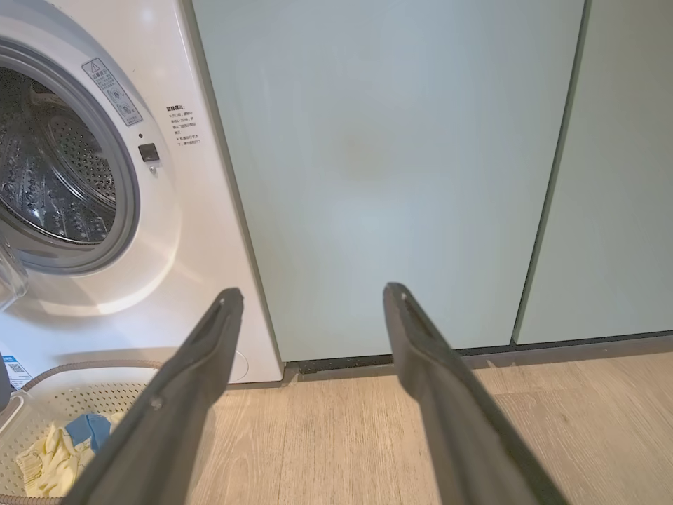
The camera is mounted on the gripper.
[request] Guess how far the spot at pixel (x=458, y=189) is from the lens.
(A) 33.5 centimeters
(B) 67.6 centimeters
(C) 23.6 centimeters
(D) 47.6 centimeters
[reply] D
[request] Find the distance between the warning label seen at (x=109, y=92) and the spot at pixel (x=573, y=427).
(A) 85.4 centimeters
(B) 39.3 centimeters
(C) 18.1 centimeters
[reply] A
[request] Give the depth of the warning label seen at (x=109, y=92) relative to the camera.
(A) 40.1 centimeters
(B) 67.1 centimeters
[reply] A
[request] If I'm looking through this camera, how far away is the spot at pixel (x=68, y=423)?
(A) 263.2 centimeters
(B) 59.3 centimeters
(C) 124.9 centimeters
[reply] B
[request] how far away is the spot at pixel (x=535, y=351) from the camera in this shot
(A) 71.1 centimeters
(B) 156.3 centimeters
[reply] A
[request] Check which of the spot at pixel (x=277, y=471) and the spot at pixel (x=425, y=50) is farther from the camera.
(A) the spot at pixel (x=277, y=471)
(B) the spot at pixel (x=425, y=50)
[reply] A
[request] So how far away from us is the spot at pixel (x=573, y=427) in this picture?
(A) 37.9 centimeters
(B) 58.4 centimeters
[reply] B
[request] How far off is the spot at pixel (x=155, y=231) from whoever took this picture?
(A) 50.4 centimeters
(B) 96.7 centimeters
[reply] A
